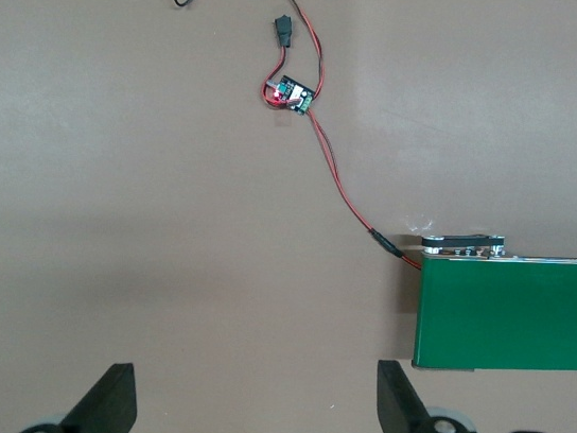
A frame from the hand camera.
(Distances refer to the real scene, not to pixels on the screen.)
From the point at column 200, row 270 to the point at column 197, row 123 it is 20.6cm.
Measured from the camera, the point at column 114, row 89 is 54.9cm away.
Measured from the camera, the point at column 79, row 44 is 53.9cm away.
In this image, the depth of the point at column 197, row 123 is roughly 56.0cm.
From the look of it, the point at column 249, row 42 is 54.8cm from the camera.
